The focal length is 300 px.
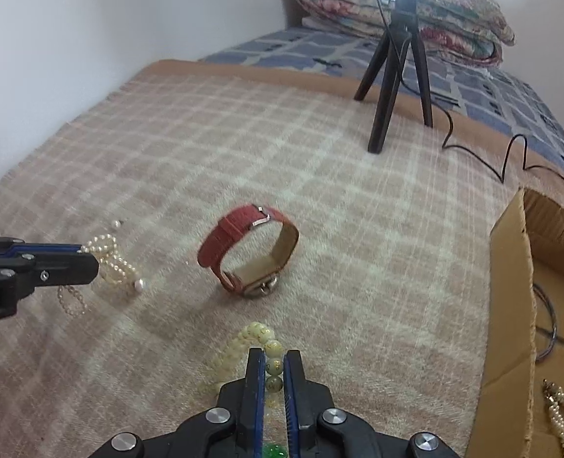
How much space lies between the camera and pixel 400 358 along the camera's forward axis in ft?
0.54

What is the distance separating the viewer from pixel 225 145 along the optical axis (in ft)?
1.05

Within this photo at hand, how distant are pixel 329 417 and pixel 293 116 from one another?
0.36 metres

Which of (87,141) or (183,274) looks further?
(87,141)

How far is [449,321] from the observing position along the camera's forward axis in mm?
182

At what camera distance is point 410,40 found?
11.32 inches

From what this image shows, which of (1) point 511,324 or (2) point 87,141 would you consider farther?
(2) point 87,141

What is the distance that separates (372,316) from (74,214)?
0.943 feet

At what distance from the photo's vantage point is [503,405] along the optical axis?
4.24 inches

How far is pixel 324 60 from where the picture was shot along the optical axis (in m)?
0.60

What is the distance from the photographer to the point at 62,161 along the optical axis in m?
0.33

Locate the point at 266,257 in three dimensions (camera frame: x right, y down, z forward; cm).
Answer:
(-1.1, 2.0, 21.1)

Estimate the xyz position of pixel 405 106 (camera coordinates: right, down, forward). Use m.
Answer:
(0.187, -0.193, 0.410)

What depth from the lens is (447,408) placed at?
141 millimetres

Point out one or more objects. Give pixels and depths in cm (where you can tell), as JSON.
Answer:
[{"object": "black tripod", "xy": [394, 84], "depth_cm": 29.8}, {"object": "open cardboard box", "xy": [512, 310], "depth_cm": 14.4}, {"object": "red watch", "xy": [249, 251], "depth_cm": 22.5}, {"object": "pale yellow bead bracelet", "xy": [254, 337]}]

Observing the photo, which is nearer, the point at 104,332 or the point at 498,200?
the point at 104,332

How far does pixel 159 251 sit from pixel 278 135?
0.19m
